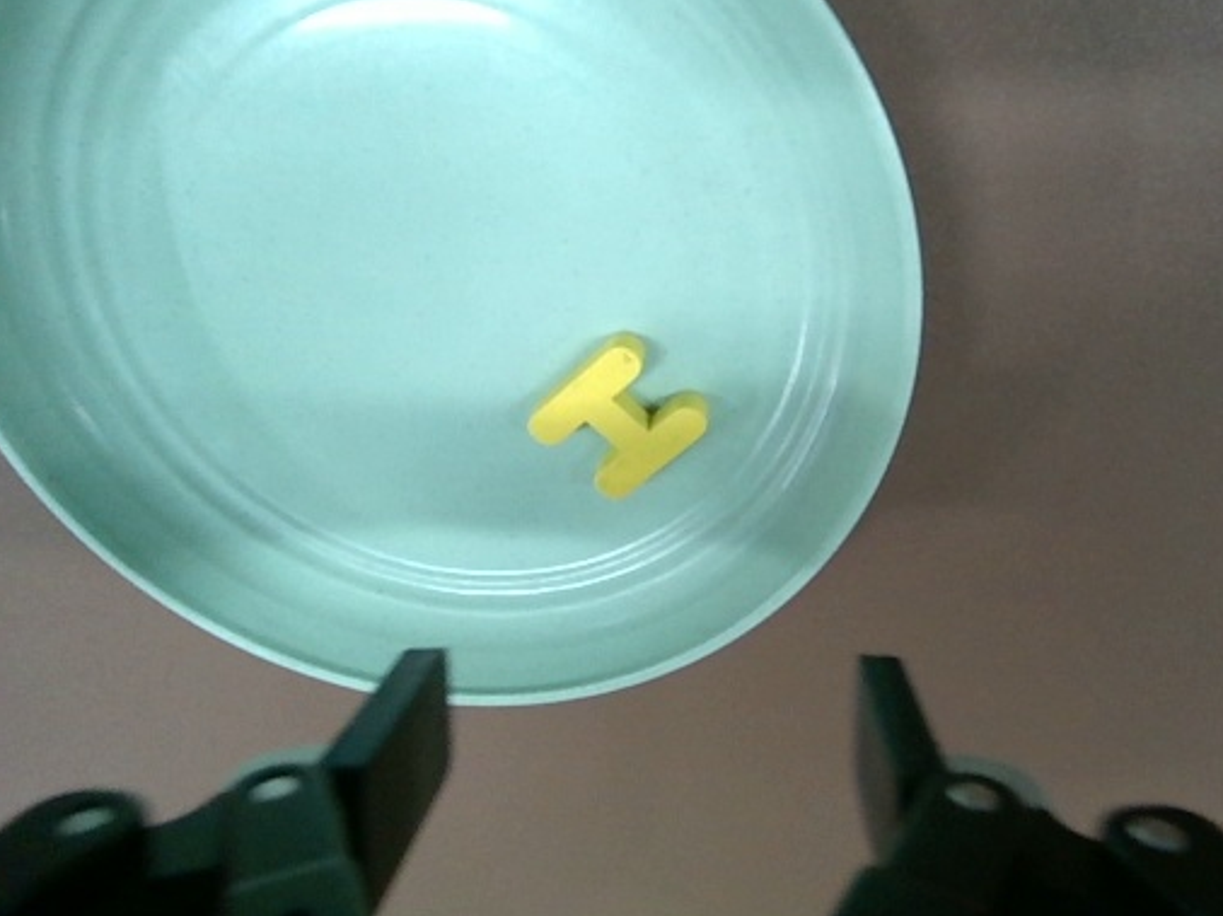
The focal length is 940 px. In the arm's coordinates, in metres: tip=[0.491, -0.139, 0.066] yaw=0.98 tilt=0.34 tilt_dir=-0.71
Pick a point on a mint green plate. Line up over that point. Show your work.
Mint green plate: at (356, 97)
Where the gripper would land: (678, 516)
Offset right in the picture ≈ -0.062 m
Offset up in the picture ≈ 0.098 m
Picture right, in the arm's axes = (cos(yaw), sin(yaw)) = (cos(0.98), sin(0.98)) = (0.557, 0.830)
Picture up, in the arm's axes = (-sin(yaw), cos(yaw)) = (-0.830, 0.557)
Move = offset right × picture right + offset up × picture up = -0.062 × (0.557, 0.830) + 0.098 × (-0.830, 0.557) = (-0.116, 0.003) m
Target = tip + move = (0.491, -0.139) + (-0.116, 0.003) = (0.375, -0.136) m
Distance to move = √((-0.116)² + 0.003²) = 0.116 m
Lined up before moving (within 0.02 m)? 0.116 ≥ 0.02, so no
